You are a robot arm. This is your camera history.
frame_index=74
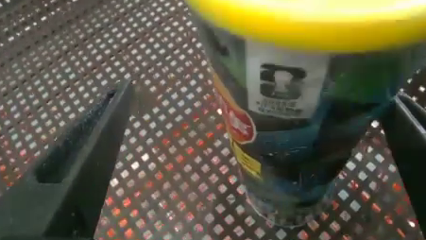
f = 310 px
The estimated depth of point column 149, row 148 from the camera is 26 cm.
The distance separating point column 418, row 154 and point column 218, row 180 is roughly 17 cm.
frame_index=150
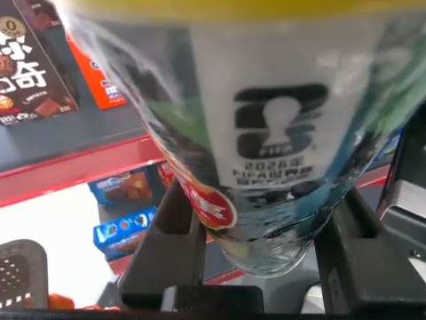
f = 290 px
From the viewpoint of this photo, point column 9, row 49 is 30 cm away.
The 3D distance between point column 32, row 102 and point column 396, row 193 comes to 50 cm.
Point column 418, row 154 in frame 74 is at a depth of 9 cm.
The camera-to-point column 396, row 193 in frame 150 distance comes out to 41 cm.
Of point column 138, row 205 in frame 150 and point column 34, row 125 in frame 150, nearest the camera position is point column 34, row 125 in frame 150.
